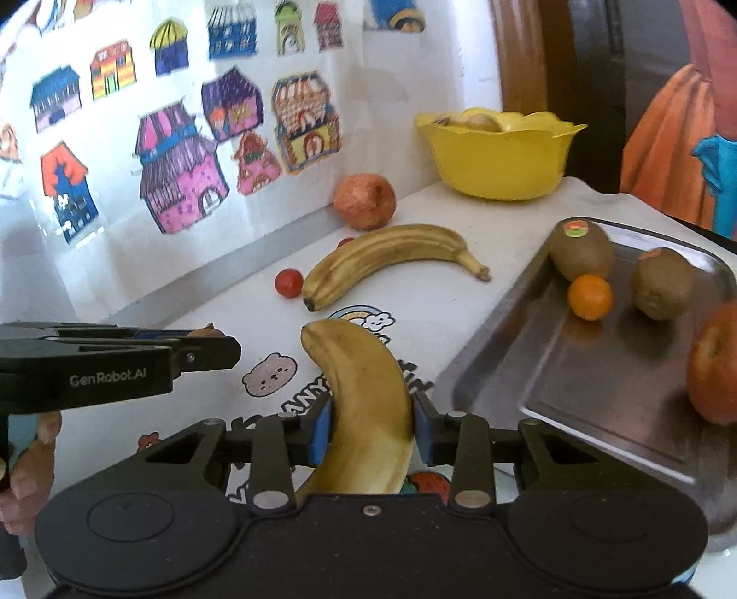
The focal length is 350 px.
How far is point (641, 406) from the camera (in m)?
0.151
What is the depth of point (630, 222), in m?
0.318
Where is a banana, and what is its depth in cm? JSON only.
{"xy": [374, 250], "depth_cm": 28.3}
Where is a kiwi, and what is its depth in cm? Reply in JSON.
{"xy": [581, 248], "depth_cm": 22.4}
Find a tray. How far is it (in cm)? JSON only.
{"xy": [607, 381], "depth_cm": 17.2}
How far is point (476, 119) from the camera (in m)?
0.326
